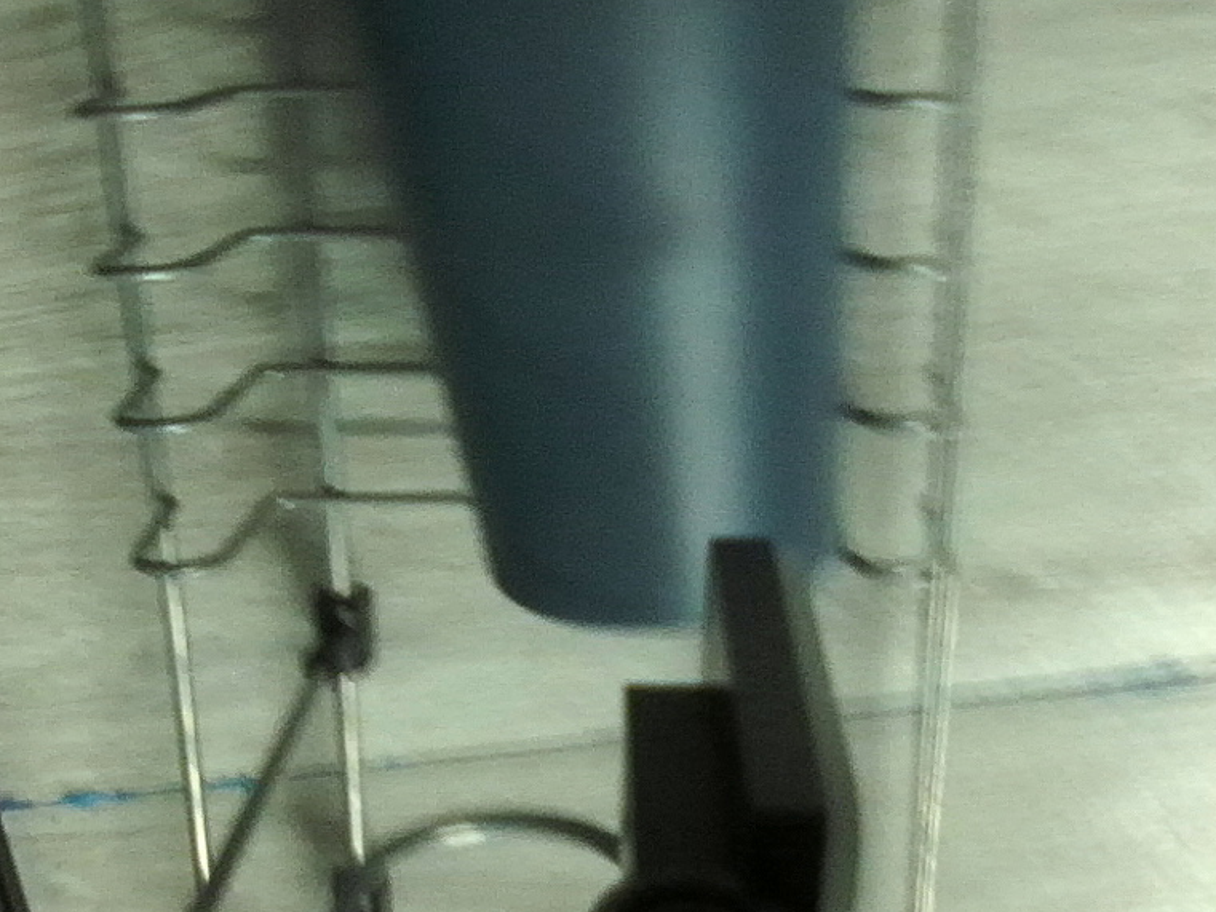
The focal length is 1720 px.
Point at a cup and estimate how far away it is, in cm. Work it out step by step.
Position in the image: (619, 174)
Edge pixels: (398, 194), (842, 194)
Size in pixels = 842 - 398 = 444 px
Real size ≈ 6.8 cm
Depth = focal length · real size / size in pixels = 1720 · 6.8 / 444 = 26.3 cm
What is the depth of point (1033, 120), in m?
0.323
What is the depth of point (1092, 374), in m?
0.339
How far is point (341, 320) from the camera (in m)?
0.341
